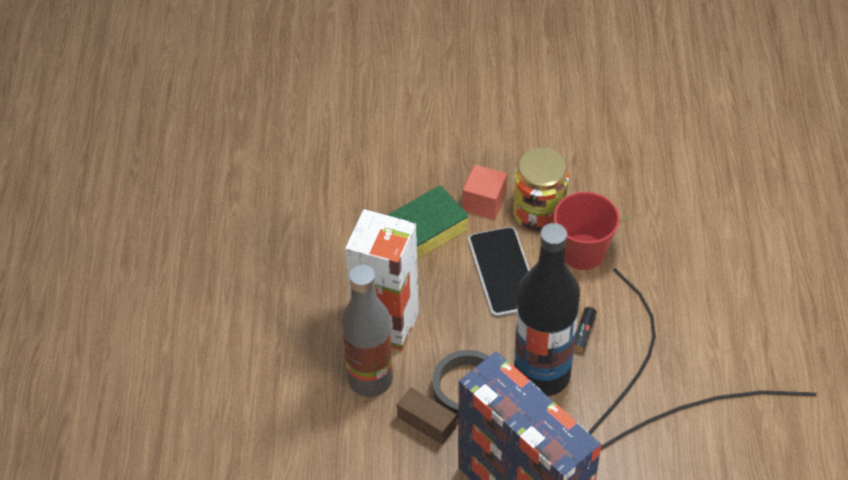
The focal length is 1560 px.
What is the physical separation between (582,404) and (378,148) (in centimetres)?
52.0

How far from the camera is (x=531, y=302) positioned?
189.8 cm

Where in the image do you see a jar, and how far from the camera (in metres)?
(539,187), 2.130 metres

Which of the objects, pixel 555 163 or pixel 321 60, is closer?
pixel 555 163

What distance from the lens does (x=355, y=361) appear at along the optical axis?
1.989 m

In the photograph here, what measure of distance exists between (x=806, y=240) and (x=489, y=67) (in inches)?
21.74

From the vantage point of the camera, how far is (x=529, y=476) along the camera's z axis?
181.7cm

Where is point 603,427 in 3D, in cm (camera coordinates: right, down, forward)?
(23.1, 24.2, 201.6)

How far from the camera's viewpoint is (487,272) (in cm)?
215.8

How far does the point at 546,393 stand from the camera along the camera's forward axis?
203.9cm

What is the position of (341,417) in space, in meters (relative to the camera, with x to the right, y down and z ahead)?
(-0.107, 0.230, 2.031)

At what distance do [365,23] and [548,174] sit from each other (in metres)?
0.492

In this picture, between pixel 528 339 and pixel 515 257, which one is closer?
pixel 528 339

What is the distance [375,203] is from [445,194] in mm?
107

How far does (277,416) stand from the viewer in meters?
2.034

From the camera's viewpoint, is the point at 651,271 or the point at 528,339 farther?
the point at 651,271

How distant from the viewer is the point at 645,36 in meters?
2.440

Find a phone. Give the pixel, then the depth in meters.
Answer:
(499,267), 2.163 meters

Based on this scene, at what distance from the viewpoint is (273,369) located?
207.8 cm
